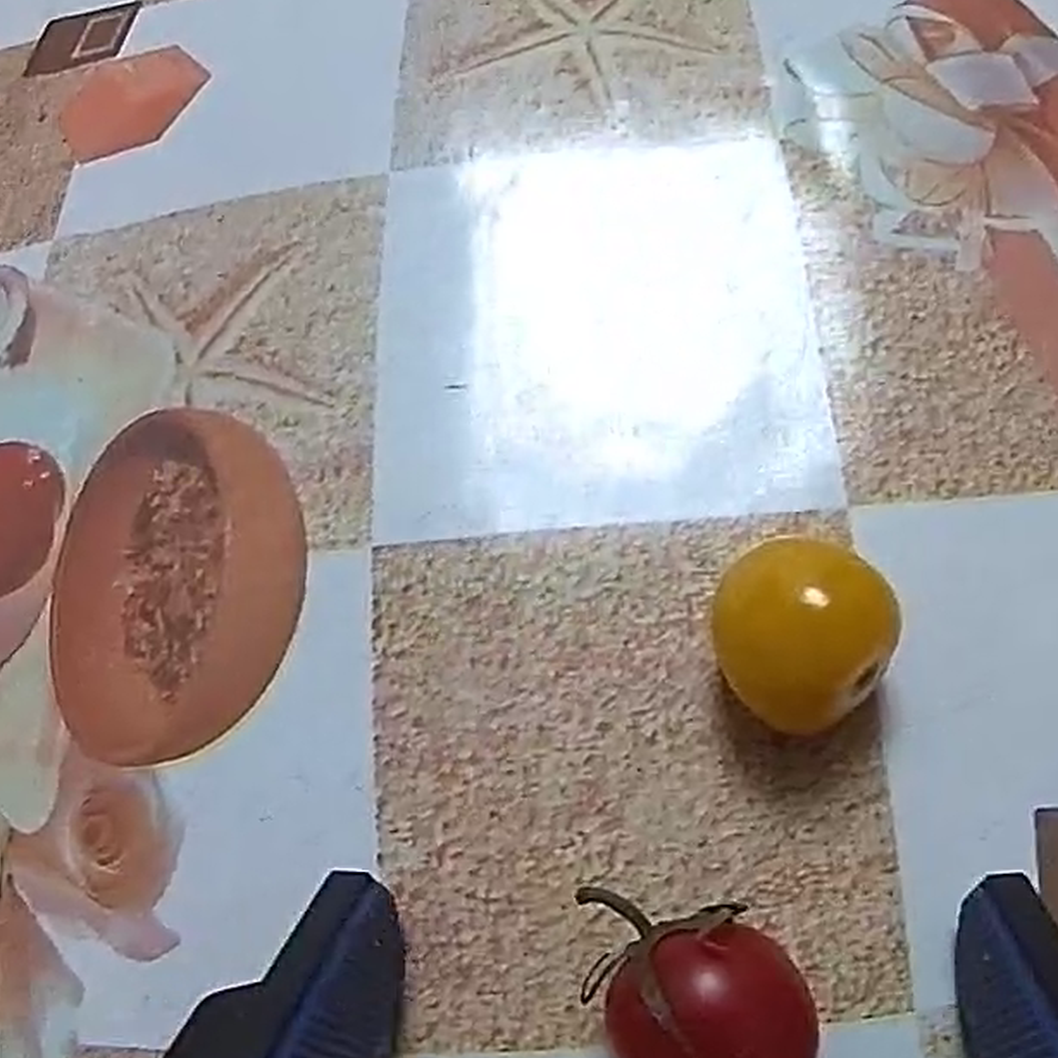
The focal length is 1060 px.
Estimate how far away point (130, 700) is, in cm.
13.1
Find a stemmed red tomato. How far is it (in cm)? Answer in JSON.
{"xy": [710, 1019], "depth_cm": 10.4}
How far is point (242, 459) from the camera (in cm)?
14.2
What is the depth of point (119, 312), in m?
0.15
